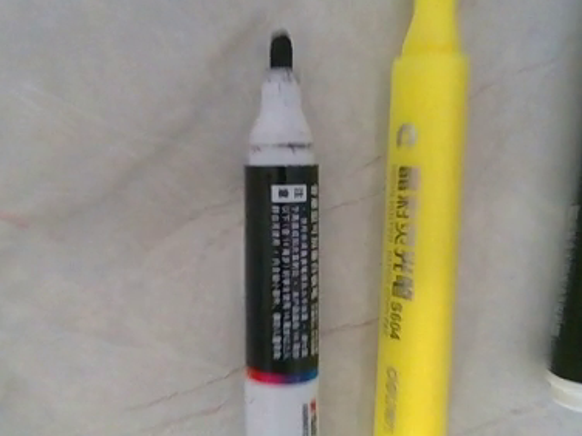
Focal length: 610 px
How far is the spot at x=542, y=20 from me, looking through this camera in millimeters? Answer: 136 millimetres.
The spot at x=570, y=119: less than 80 millimetres from camera? Answer: Nope.
The spot at x=296, y=413 closer than 300 millimetres to the lens? Answer: Yep.
Camera distance of the spot at x=123, y=149 in millimeters? Answer: 128 millimetres.
